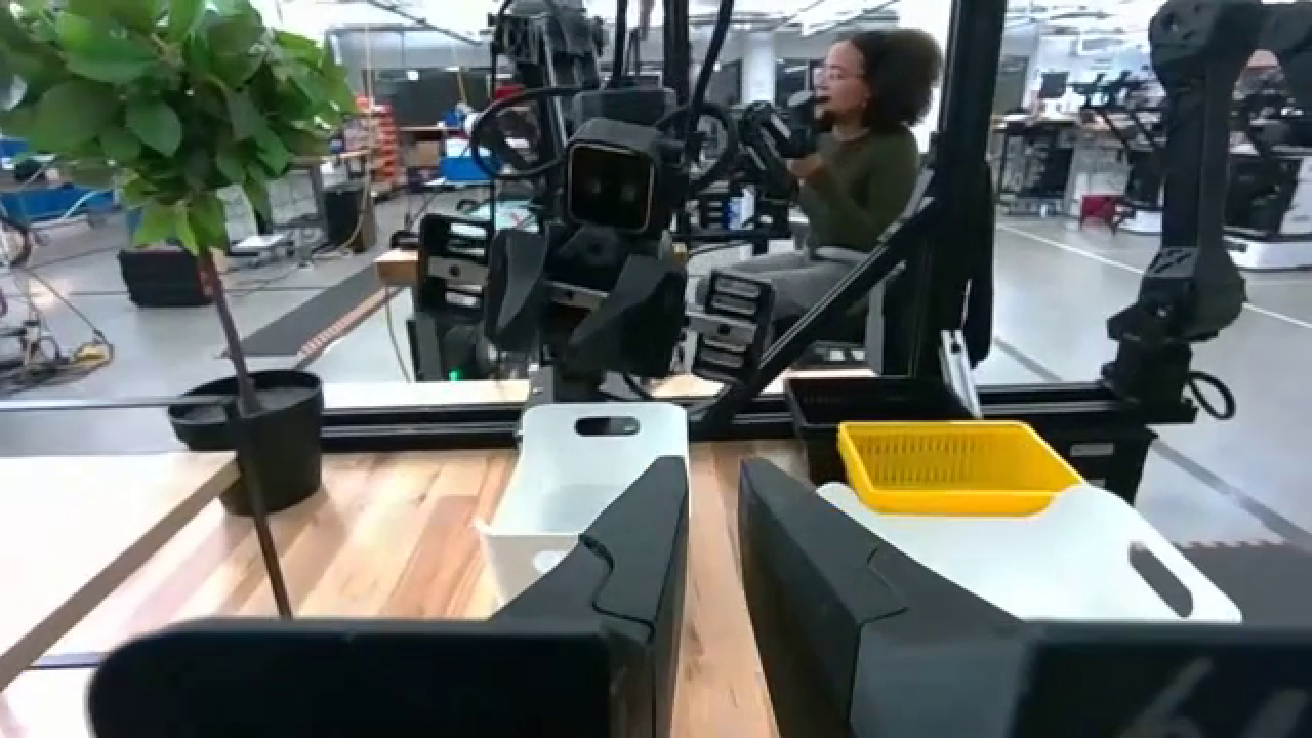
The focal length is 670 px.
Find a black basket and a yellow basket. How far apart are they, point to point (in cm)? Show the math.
Black basket: at (853, 398), depth ≈ 67.6 cm
Yellow basket: at (958, 470), depth ≈ 56.3 cm
Gap across the image ≈ 8.1 cm
Depth gap = 67.6 − 56.3 = 11.3 cm
Total distance = √(gap across the image² + depth gap²) = √(8.1² + 11.3²) = 13.9 cm
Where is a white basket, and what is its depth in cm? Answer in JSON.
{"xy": [577, 470], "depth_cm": 57.9}
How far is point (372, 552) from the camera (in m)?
0.528
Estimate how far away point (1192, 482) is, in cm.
221.3
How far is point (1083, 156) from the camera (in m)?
4.778
